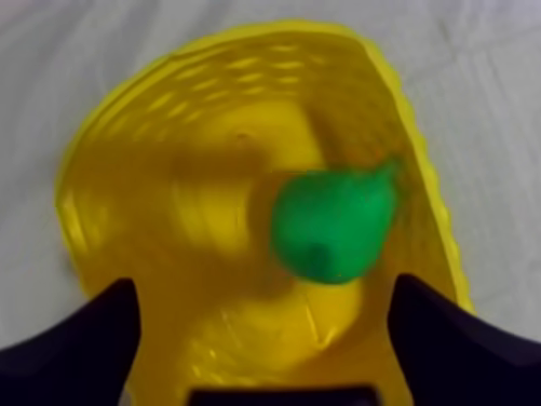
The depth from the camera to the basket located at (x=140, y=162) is 10.8 inches.
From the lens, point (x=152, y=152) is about 11.1 inches away.
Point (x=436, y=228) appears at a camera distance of 7.4 inches.
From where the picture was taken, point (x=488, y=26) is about 10.9 inches away.
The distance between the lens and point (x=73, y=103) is 13.3 inches.
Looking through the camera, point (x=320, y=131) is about 11.8 inches away.
